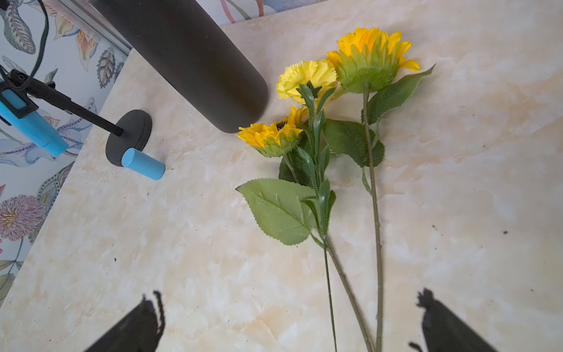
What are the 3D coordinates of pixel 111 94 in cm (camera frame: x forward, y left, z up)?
(66.1, 41.2, 18.4)

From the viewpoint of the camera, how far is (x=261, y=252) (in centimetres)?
31.6

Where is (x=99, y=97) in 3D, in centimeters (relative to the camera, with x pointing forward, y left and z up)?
(70.6, 47.0, 19.0)

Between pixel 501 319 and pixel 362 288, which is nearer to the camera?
pixel 501 319

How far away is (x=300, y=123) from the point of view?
0.30m

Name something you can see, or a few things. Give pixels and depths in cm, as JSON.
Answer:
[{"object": "short blue cylinder", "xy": [143, 163], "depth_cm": 42.6}, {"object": "black stand", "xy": [129, 135], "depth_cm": 52.0}]

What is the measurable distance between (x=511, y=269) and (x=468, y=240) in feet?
0.11

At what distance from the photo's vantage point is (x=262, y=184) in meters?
0.29

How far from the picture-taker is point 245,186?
0.29 meters

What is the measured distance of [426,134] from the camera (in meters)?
0.27

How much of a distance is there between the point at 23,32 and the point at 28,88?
0.29 meters

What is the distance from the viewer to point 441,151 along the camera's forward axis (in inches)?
10.13

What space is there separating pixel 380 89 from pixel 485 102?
0.10 meters

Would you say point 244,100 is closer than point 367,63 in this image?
No

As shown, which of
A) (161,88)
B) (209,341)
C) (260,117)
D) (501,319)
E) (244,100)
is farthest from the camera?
(161,88)

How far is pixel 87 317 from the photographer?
0.42m

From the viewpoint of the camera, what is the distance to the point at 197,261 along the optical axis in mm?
357

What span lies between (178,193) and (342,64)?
11.58 inches
